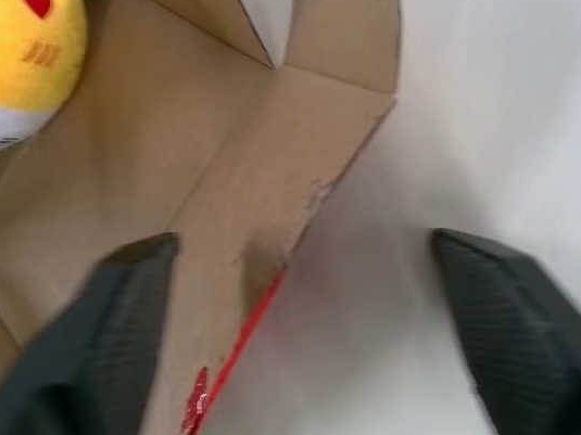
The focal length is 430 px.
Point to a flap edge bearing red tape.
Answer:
[230, 359]

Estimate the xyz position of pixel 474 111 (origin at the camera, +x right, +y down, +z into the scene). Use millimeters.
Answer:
(46, -27, 108)

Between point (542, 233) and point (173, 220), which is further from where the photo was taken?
point (173, 220)

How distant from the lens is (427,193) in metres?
0.108

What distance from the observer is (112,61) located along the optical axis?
0.551 feet

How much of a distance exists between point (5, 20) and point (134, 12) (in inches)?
2.10

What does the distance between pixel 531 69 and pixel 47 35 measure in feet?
0.476

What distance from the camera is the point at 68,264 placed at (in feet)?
0.518

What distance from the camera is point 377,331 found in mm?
105

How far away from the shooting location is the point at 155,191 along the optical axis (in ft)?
0.476

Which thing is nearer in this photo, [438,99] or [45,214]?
[438,99]

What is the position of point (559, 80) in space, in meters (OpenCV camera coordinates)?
(0.064, -0.033, 0.101)

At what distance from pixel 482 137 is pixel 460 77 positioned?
1.7 centimetres

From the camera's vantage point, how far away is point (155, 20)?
0.529 ft

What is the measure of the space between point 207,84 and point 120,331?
0.107 m

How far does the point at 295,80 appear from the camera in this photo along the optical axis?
0.396 feet

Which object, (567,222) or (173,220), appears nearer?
(567,222)

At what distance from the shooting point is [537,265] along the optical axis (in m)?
0.073
